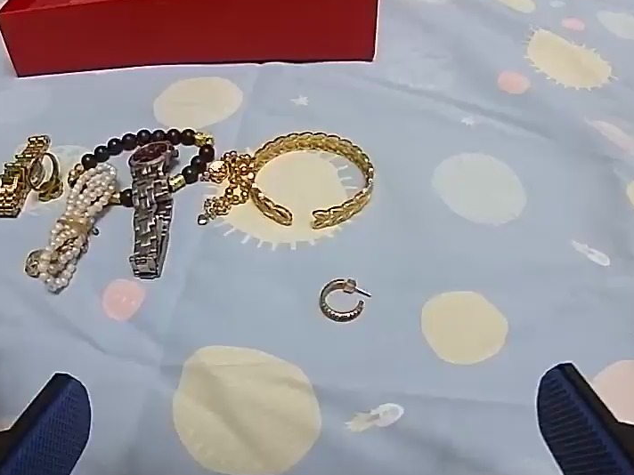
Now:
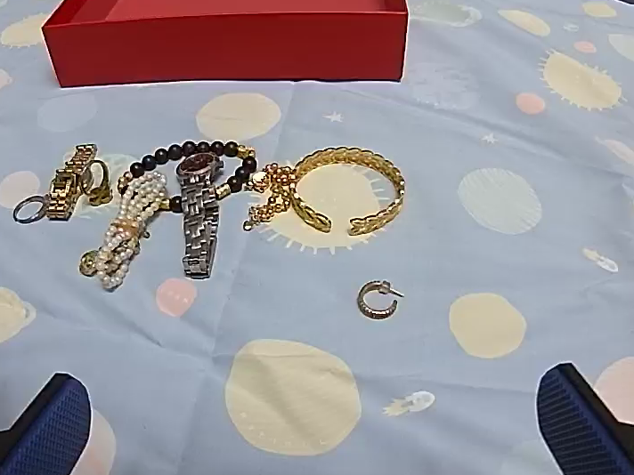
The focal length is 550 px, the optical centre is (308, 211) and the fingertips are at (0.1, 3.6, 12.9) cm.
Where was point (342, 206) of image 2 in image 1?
[305, 197]
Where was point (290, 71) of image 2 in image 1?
[256, 53]
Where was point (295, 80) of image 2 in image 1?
[260, 62]
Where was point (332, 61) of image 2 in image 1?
[300, 41]
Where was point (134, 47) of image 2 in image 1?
[94, 32]
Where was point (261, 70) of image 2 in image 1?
[225, 53]
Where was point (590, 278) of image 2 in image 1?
[579, 273]
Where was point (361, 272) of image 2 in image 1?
[325, 270]
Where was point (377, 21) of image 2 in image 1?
out of view
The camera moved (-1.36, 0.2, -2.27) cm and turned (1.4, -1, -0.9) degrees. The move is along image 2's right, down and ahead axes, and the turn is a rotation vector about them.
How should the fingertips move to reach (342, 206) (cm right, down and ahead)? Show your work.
In image 1: (305, 197)
Lens distortion: small
Corrected for the turn = (305, 197) rotated by (-1.4, 1, 0.9) degrees = (315, 210)
Parallax in x = 315 - 342 = -27 px
Pixels from centre = 315 - 308 = 7 px
Depth = (focal length * move right - pixels from centre * move ahead) / parallax = (550 * (-1.36) - 7 * (-2.27)) / (-27) = (-748 - (-15.89)) / (-27) = -732.11 / (-27) = 27.1 cm
Right of the camera = (x - centre x) * depth / focal length = (342 - 308) * 27.1 / 550 = 1.7 cm
Down from the camera = (y - centre y) * depth / focal length = (206 - 211) * 27.1 / 550 = -0.2 cm
Offset = (right, down, depth) - fingertips = (1.7, -0.2, 27.1) - (0.1, 3.6, 12.9) = (1.6, -3.8, 14.2) cm
Would the fingertips close on that exact spot? no
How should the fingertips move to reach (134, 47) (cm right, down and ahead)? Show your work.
In image 1: (94, 32)
Lens distortion: too large to triangulate
Depth by eye ~ 32.6 cm
Right of the camera ~ -11.1 cm
Down from the camera ~ -10.5 cm
Offset = (right, down, depth) - fingertips = (-11.1, -10.5, 32.6) - (0.1, 3.6, 12.9) = (-11.2, -14.1, 19.7) cm
Would the fingertips close on that exact spot? no
